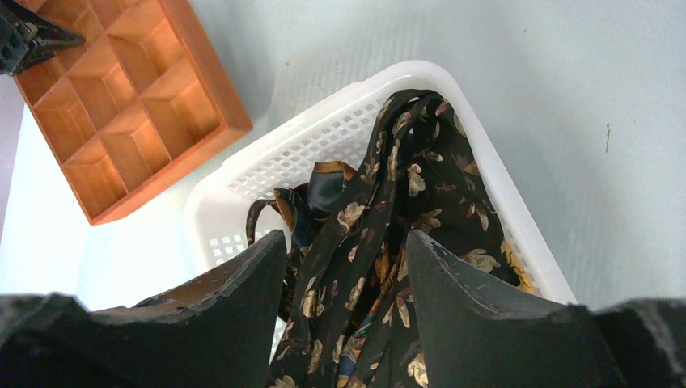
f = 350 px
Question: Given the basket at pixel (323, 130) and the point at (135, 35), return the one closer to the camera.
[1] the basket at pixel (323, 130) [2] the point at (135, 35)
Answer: 1

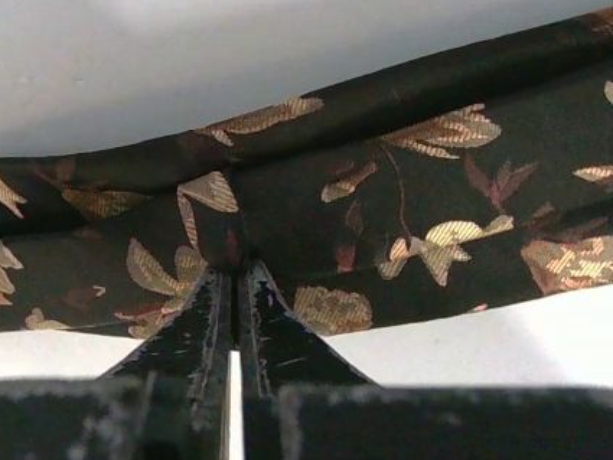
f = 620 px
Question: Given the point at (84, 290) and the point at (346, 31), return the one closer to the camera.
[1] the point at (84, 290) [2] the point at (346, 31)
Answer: 2

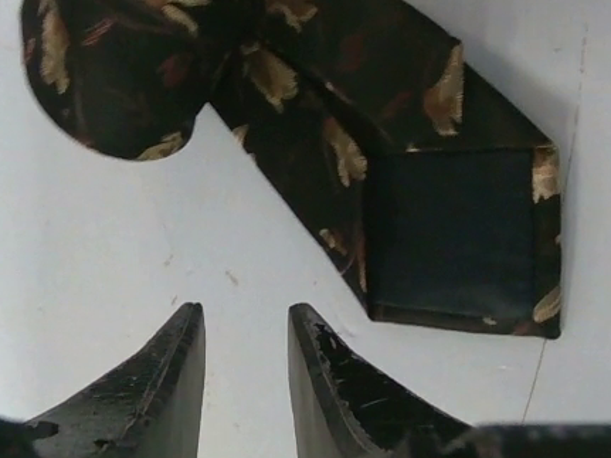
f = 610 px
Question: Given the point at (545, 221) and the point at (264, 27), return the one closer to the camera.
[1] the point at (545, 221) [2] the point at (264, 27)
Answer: 1

